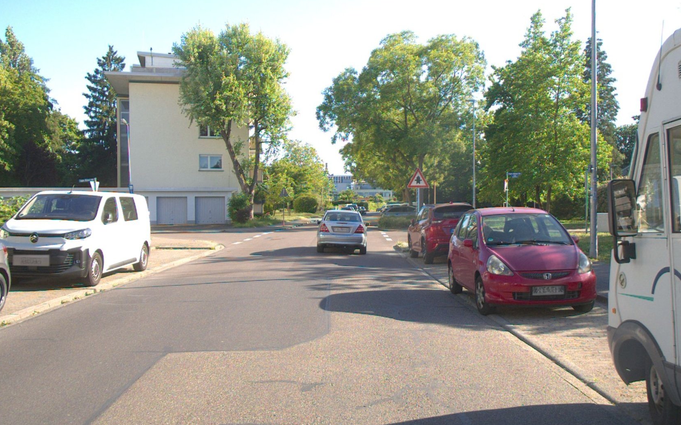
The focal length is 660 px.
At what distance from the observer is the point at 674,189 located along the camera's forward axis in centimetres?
459

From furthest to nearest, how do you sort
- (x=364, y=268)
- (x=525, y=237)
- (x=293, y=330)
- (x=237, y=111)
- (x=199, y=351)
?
(x=237, y=111)
(x=364, y=268)
(x=525, y=237)
(x=293, y=330)
(x=199, y=351)

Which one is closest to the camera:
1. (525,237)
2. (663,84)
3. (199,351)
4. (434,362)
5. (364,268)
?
(663,84)

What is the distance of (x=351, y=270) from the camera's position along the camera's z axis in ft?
54.4

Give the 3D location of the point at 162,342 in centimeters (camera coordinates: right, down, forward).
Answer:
(-209, 145, 775)

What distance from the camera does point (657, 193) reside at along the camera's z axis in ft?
15.0

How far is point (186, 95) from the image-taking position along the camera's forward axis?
52.0 meters

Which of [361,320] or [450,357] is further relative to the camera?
[361,320]

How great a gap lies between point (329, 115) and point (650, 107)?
146 feet

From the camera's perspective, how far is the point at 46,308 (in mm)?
10803

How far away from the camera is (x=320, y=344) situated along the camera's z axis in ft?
24.7

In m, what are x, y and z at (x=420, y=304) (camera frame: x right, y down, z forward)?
(1.31, 1.42, 10.77)

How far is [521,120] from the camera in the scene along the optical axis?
52.1m

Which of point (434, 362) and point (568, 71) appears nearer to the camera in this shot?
point (434, 362)

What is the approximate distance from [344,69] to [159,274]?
1366 inches

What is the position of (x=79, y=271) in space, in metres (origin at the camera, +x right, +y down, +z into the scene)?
(-5.04, 1.08, 12.77)

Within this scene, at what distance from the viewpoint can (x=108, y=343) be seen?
7.75 metres

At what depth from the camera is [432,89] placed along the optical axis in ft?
153

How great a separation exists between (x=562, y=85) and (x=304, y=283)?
1593 inches

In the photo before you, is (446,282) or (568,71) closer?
(446,282)

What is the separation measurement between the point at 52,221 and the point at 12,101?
46.4 meters

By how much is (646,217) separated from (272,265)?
1372 cm

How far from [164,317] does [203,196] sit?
4394 cm
